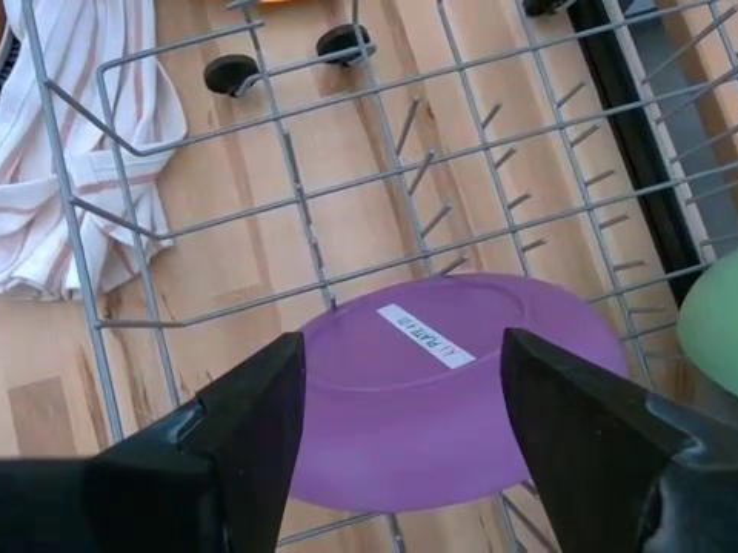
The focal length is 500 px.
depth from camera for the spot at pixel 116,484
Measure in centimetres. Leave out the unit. 3.8
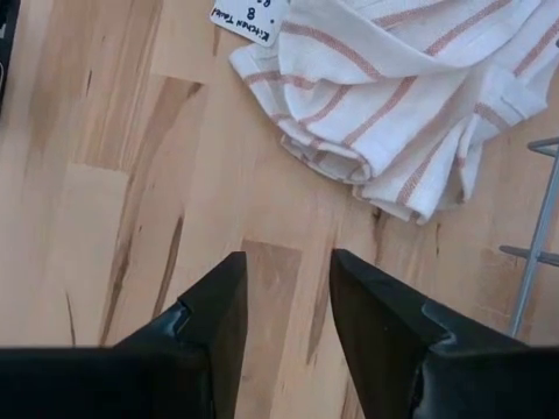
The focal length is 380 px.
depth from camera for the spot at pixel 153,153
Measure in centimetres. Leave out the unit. 26.1
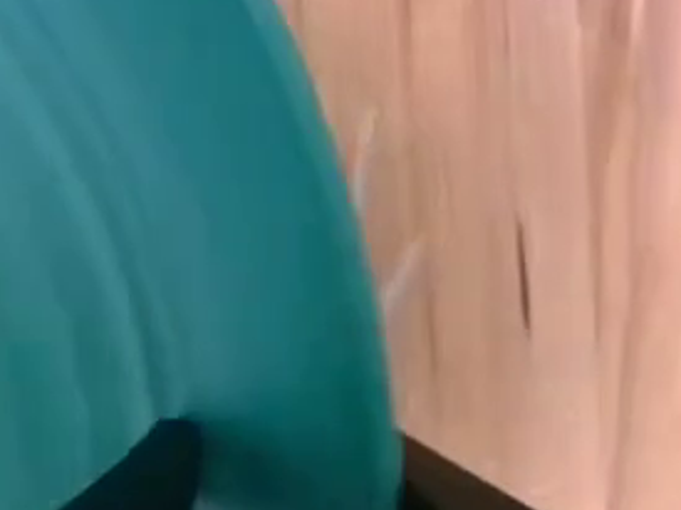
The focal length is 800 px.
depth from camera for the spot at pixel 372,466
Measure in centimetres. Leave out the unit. 9.4
